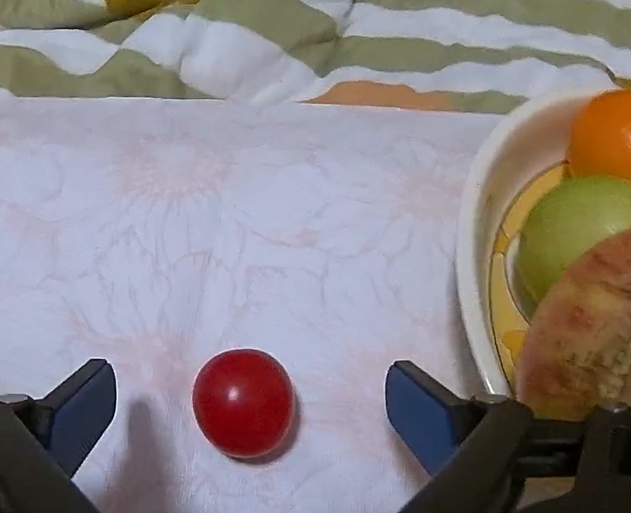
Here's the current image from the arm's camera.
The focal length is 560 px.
- How far is point 336,17 from where the picture was taken, in cm? No need to be exact.
- 57 cm
- How far is point 241,505 from where the picture was taken, in cm? No need to be exact.
- 17 cm
- How far is point 249,511 from where the picture was taken, in cm? No need to be exact.
- 17 cm
- How far is point 222,62 from where the picture was taken, in cm? No need to be exact.
- 48 cm
- How far is point 414,352 from where the picture was taken, in cm? No need to be exact.
- 20 cm
- How far is point 84,285 from where the picture was taken, in cm? No need to be exact.
- 20 cm
- Along the viewing direction, how far away is point 408,424, in cm? No need to be exact.
- 13 cm
